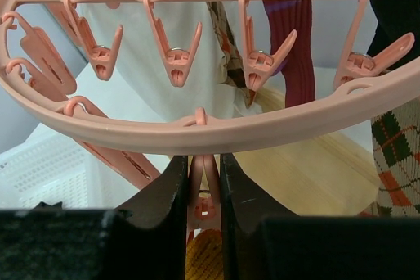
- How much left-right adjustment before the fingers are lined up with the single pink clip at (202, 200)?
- 0.2 centimeters to the left
